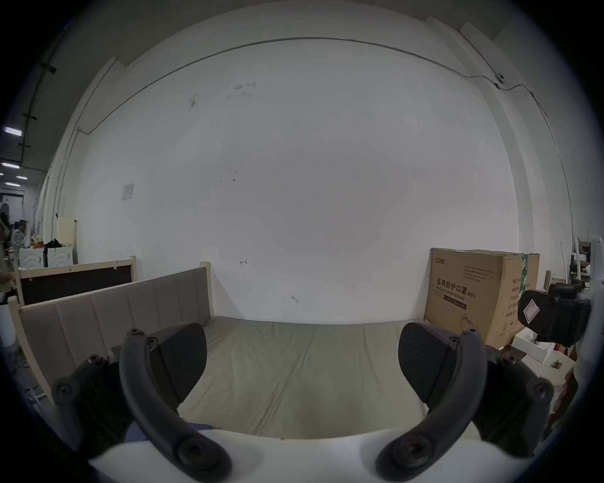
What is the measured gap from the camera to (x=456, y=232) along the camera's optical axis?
3.276ft

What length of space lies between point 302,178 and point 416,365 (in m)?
1.110

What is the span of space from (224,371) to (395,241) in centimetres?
115.6

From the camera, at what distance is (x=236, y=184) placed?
109.7 cm

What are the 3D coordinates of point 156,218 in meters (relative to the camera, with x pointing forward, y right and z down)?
(1.131, -1.185, -0.194)

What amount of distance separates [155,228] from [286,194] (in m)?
1.102

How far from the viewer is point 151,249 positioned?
1143mm

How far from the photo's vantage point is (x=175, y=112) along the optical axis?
3.608 feet

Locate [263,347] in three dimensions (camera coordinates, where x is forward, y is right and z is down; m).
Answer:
(0.777, -0.192, 0.522)

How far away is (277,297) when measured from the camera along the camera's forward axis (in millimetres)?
1092

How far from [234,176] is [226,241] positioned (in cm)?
43.9

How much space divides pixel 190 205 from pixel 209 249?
1.174 feet

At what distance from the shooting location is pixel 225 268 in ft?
3.646

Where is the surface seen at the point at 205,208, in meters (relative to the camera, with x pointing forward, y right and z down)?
(1.109, -0.671, -0.235)

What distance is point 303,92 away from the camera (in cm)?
106.1

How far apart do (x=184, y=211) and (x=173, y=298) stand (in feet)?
2.226

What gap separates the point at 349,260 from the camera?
1.061m

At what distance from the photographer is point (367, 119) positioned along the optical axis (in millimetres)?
1031
